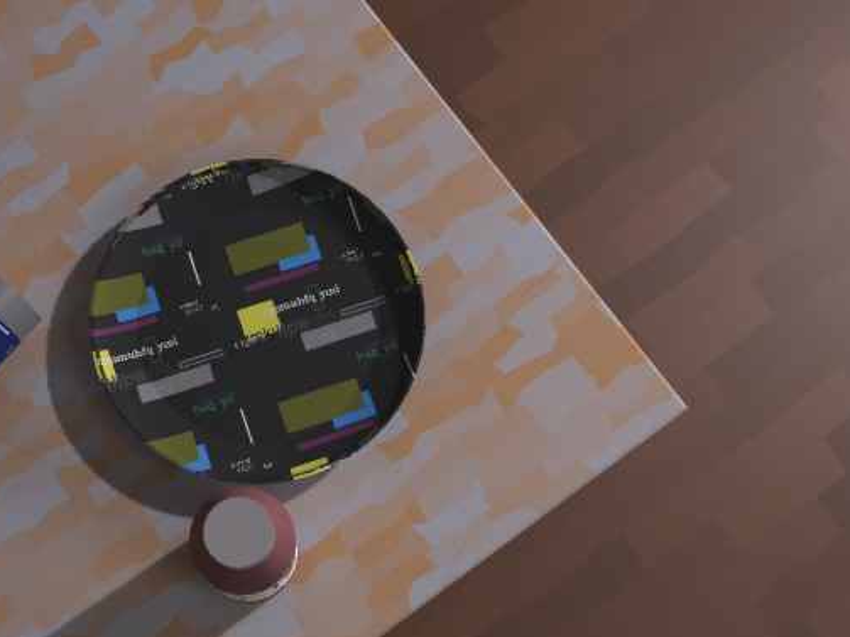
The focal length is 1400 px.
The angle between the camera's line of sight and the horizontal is 74°.
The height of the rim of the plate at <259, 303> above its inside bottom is 0.010 meters.
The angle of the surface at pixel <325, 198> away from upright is 69°.
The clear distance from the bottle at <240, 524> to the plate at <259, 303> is 0.010 meters.
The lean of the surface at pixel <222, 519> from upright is 90°.
